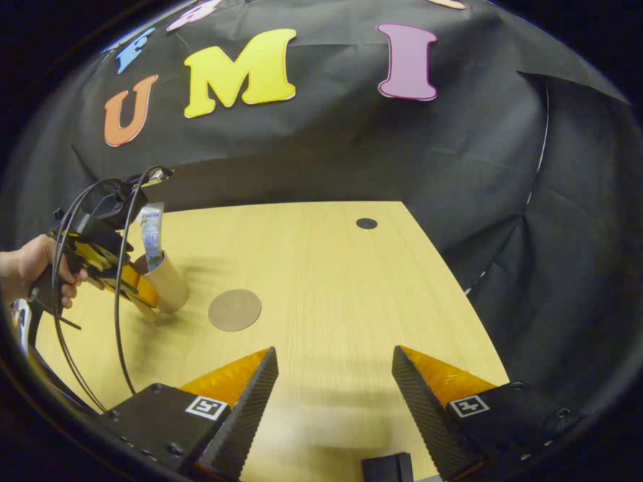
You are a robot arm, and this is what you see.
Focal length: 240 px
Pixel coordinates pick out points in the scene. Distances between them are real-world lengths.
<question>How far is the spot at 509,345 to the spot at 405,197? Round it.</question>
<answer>That's roughly 76 cm.</answer>
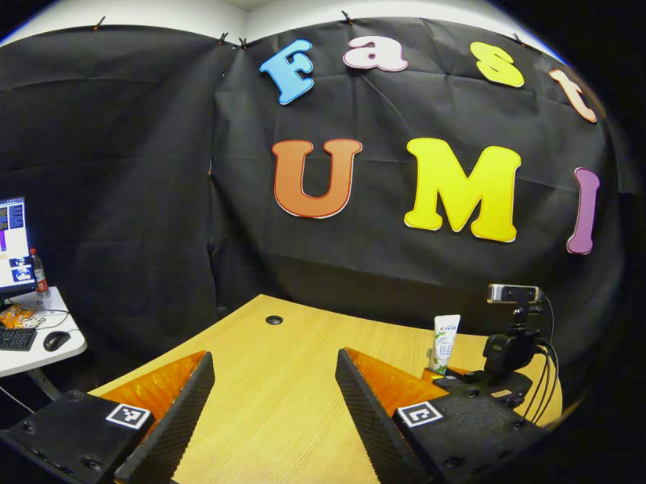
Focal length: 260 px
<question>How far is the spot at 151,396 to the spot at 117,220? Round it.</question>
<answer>That's roughly 73 cm.</answer>
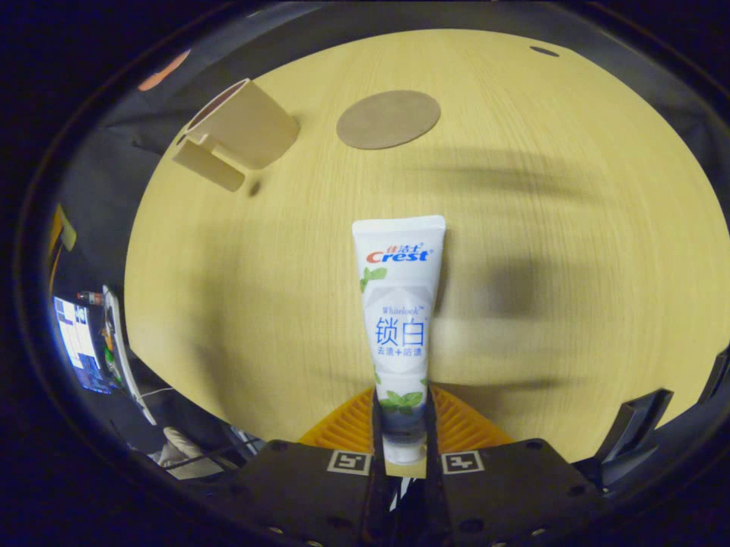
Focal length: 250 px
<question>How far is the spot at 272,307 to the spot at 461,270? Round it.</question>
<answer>That's roughly 14 cm.</answer>
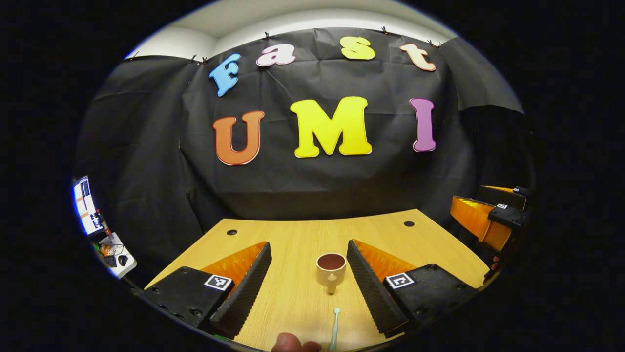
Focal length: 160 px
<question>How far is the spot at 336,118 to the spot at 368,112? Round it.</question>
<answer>That's roughly 16 cm.</answer>
